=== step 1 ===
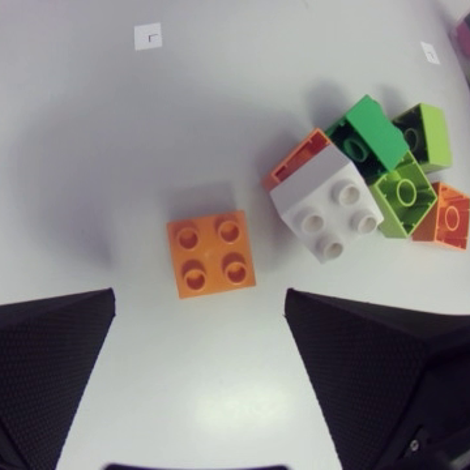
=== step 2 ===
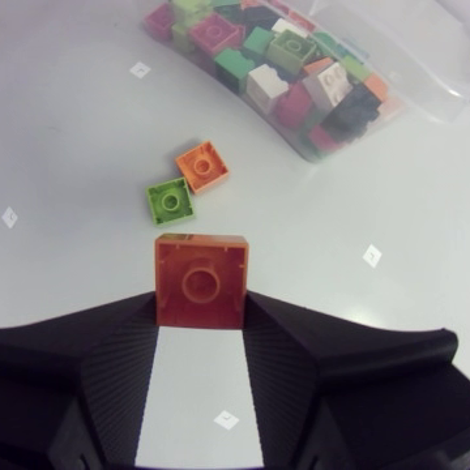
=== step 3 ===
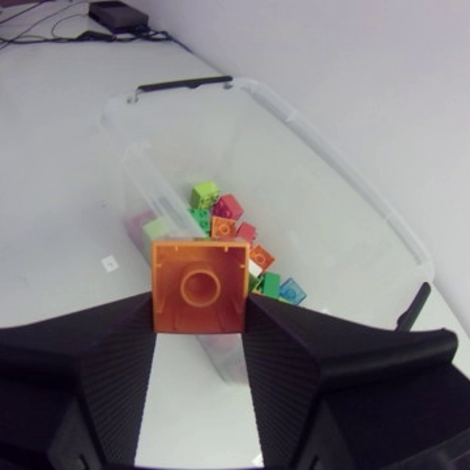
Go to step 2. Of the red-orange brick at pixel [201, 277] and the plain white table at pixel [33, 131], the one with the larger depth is the plain white table.
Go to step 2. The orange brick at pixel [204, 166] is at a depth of 23.6 centimetres.
